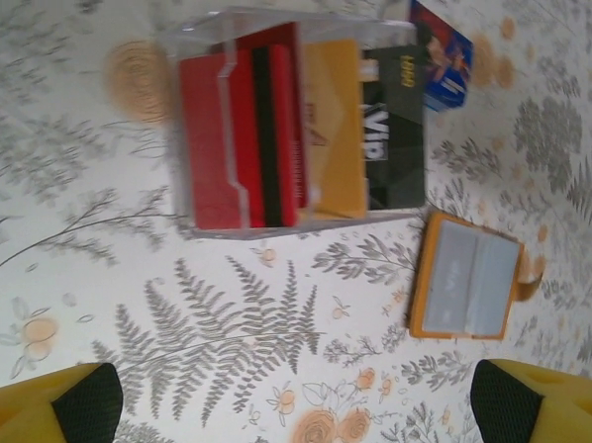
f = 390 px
which way in the cam pic up or down so the jaws face the black credit card near (394, 84)
Tell me briefly.
Needs to go up.

How far does the TCP still need to travel forward to reach the level of the black credit card near (394, 84)? Tell me briefly.
Looks like 149 mm.

Guess how far the leaf near (6, 340) is from the lens. Tell me briefly.
Its depth is about 171 mm.

To center the gripper on the black credit card near (394, 84), go left or right? Tell me briefly.
Pretty sure it's right.

left/right distance from the fingertips to the leaf near (6, 340)
Tell me briefly.
It's 129 mm to the left.

